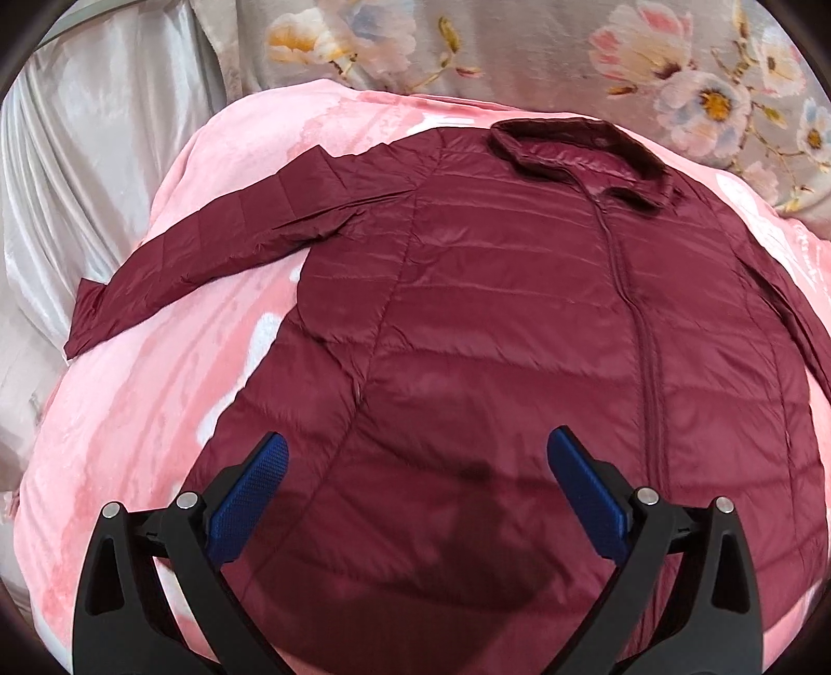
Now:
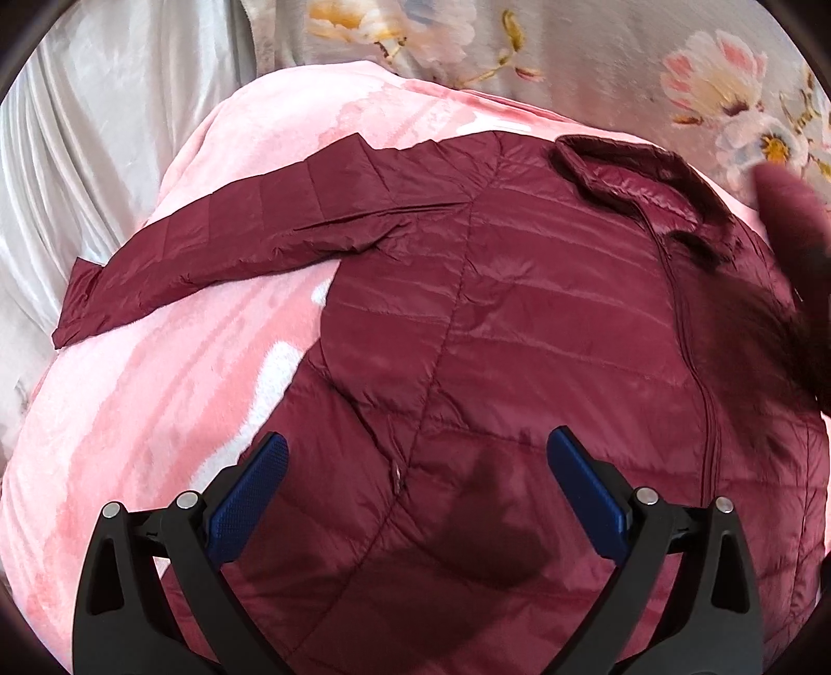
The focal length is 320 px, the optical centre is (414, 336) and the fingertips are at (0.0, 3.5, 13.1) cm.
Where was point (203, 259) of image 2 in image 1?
[198, 261]
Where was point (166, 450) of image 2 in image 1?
[177, 411]
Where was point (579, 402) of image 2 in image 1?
[505, 323]
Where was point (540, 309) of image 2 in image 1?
[472, 261]
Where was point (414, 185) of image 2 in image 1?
[368, 181]
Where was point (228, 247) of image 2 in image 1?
[218, 249]
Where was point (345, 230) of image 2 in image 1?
[312, 223]
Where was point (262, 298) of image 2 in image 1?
[250, 285]
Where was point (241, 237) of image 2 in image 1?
[229, 241]
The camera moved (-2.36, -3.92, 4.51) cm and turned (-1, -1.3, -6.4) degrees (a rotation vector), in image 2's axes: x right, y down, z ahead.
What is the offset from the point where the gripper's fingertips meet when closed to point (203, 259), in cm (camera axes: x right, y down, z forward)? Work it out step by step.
In image 1: (198, 261)
Lens distortion: too large to triangulate
Depth ≈ 23.4 cm
Right of the camera ≈ -18.9 cm
Down from the camera ≈ -6.9 cm
From the fingertips = (right, down, depth) − fingertips = (-18.9, -6.9, 23.4) − (0.0, 3.5, 13.1) = (-18.9, -10.4, 10.3) cm
If I closed now, would that point be between the fingertips? no
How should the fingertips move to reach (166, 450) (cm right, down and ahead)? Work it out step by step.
In image 1: (177, 411)
Lens distortion: too large to triangulate
Depth ≈ 15.0 cm
Right of the camera ≈ -16.0 cm
Down from the camera ≈ 7.3 cm
From the fingertips = (right, down, depth) − fingertips = (-16.0, 7.3, 15.0) − (0.0, 3.5, 13.1) = (-16.0, 3.8, 1.9) cm
If I closed now, would that point be between the fingertips? no
